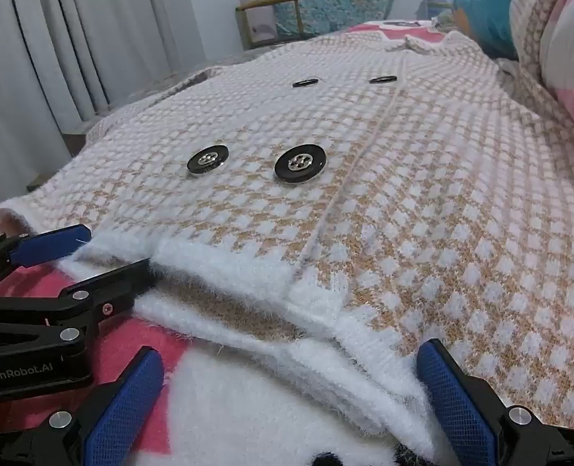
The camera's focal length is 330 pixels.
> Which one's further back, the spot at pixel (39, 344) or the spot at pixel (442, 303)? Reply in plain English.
The spot at pixel (442, 303) is the more distant one.
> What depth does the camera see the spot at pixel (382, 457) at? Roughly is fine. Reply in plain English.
Close to 82 mm.
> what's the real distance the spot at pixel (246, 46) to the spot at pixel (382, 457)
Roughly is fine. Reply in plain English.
It's about 2661 mm.
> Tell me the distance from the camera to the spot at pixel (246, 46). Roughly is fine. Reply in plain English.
Close to 2236 mm.
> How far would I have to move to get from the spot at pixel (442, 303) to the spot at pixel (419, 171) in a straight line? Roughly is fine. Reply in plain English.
82 mm or so.
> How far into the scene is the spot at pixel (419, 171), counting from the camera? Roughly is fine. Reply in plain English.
166 mm from the camera.
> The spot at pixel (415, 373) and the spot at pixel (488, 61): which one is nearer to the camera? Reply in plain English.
The spot at pixel (415, 373) sits closer.
